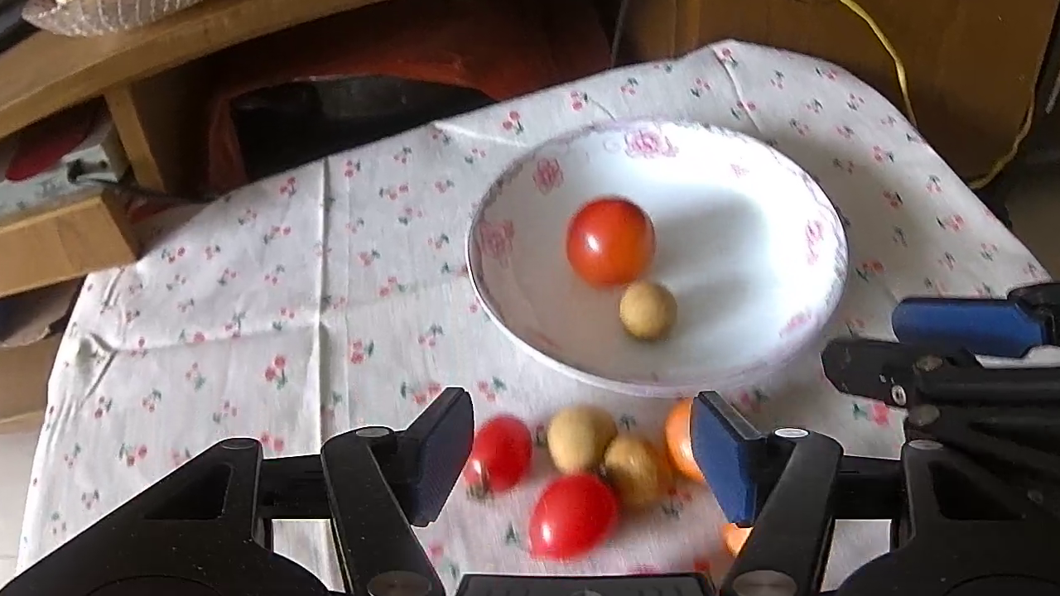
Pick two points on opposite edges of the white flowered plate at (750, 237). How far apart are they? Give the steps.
Real size ≈ 17.6 cm
Edges: (469, 258), (846, 258)
Size in pixels = 846 - 469 = 377 px
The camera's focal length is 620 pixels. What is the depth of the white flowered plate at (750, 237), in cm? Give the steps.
Distance from the camera = focal length · real size / size in pixels = 620 · 17.6 / 377 = 28.9 cm
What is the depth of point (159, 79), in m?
0.345
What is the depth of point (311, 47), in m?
0.424
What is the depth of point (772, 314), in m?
0.279
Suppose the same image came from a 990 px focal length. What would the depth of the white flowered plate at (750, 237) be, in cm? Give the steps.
Distance from the camera = focal length · real size / size in pixels = 990 · 17.6 / 377 = 46.2 cm
